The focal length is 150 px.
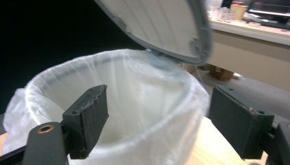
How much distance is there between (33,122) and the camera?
142mm

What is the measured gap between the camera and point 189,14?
0.147 metres

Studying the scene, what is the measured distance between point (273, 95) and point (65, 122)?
2008mm

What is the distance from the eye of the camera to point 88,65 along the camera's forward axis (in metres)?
0.263

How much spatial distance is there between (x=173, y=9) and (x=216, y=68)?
177.9cm

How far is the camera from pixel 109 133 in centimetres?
33.5

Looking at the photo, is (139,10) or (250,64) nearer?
(139,10)

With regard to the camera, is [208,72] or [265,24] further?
[208,72]

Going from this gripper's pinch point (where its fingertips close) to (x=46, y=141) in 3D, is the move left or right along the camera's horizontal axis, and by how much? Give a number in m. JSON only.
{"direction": "left", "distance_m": 0.045}

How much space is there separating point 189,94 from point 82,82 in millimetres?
183

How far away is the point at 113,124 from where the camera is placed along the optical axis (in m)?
0.333

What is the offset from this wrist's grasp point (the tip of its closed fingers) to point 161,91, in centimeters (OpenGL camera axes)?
(1.9, -0.8, -14.2)

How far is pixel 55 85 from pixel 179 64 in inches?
7.73

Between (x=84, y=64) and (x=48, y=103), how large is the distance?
9.6 centimetres

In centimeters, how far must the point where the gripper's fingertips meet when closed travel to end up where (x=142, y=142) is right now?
4.9

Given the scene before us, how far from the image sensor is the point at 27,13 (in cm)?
32.9

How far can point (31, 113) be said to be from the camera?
148 millimetres

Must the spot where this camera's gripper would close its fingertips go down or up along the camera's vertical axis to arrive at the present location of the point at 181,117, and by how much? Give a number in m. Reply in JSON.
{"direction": "down", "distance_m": 0.032}

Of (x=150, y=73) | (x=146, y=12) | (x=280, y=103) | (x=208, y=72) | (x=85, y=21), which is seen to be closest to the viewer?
(x=146, y=12)

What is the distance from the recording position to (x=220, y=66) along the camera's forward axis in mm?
1381

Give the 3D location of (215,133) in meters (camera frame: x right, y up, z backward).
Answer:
(0.205, -0.148, -0.427)

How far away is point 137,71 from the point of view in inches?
11.15

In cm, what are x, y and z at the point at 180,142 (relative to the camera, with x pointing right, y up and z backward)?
(4.0, -6.7, -16.8)

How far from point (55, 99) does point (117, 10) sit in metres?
0.172

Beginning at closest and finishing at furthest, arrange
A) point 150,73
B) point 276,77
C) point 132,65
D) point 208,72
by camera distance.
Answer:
point 150,73 < point 132,65 < point 276,77 < point 208,72

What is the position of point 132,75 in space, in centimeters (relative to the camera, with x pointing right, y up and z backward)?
(-2.4, 1.4, -28.9)

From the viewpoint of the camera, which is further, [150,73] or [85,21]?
[85,21]
